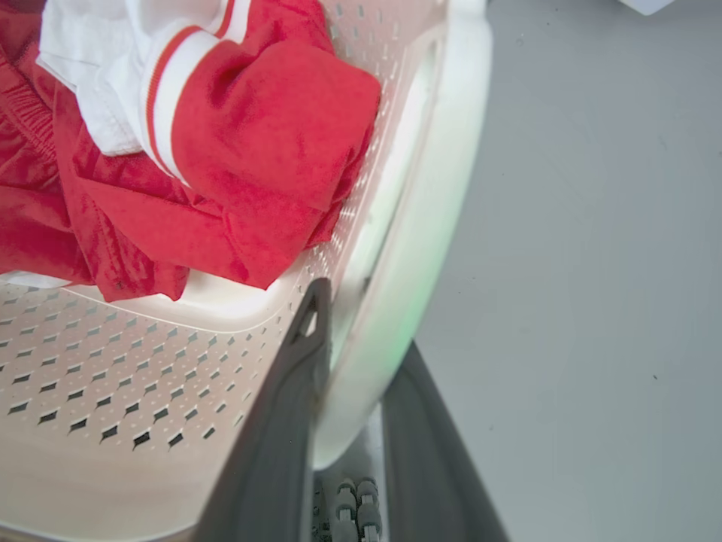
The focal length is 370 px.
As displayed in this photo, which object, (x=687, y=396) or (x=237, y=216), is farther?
(x=687, y=396)

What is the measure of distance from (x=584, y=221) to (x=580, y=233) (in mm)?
12

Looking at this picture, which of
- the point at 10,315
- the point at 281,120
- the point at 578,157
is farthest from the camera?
the point at 578,157

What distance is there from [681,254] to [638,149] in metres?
0.117

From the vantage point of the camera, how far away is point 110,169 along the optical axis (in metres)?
0.170

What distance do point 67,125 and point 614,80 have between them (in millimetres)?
447

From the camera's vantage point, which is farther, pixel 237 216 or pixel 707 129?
pixel 707 129

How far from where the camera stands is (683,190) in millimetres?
379

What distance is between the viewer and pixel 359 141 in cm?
13.7

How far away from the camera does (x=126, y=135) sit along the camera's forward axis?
0.523 feet

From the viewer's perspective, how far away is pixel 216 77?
135 mm

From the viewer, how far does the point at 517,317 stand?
1.255 ft

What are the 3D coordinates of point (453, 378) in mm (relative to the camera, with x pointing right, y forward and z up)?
(94, 384, -109)

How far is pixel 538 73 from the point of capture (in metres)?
0.357

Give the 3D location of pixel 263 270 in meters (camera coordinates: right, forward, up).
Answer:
(-0.046, 0.172, 0.000)

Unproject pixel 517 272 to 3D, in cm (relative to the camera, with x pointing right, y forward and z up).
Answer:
(15.6, 37.8, -0.1)

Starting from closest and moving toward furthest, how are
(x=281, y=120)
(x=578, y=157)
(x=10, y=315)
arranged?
1. (x=281, y=120)
2. (x=10, y=315)
3. (x=578, y=157)

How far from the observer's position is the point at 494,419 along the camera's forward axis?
15.38 inches

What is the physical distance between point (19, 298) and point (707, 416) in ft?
2.028

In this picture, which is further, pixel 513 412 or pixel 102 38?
pixel 513 412

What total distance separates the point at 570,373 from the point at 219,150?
15.76 inches

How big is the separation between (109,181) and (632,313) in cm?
46.3

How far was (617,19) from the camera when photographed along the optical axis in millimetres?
354
